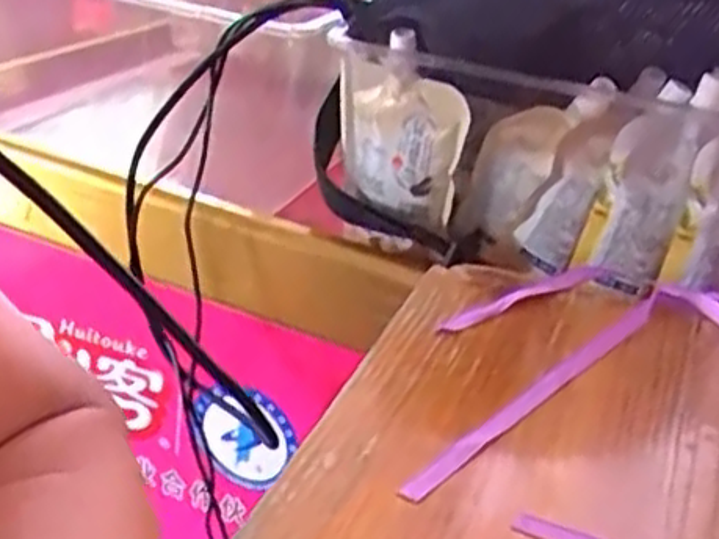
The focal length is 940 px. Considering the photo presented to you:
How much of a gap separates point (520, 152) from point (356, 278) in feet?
0.425

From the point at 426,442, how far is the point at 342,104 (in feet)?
0.930

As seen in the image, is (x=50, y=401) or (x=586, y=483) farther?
(x=586, y=483)

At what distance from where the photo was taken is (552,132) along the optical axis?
574 millimetres

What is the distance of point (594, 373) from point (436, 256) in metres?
0.166

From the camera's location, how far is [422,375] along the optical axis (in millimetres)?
444

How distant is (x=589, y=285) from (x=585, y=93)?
11.3 centimetres

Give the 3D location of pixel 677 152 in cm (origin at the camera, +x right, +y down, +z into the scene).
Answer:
(19.1, -7.0, 56.9)

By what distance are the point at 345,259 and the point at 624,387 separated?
0.702ft

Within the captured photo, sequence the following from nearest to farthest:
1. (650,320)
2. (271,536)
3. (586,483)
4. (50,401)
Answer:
(50,401) < (271,536) < (586,483) < (650,320)

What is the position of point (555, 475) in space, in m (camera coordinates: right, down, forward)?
(0.080, 0.084, 0.385)

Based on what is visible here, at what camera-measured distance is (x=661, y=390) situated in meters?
0.440

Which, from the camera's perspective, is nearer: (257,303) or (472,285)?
(472,285)

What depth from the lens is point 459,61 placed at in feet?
1.868

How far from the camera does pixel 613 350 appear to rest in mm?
474

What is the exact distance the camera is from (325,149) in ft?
2.085

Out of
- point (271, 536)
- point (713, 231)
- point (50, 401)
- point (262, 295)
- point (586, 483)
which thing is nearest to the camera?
point (50, 401)

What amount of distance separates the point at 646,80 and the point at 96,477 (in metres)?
0.447

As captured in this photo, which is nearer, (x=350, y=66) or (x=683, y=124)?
(x=683, y=124)

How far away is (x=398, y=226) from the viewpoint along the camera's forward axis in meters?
0.609

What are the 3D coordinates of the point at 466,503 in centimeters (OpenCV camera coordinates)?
(4.0, 8.8, 35.3)

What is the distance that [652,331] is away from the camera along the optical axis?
0.487 meters

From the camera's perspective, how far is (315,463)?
14.83 inches
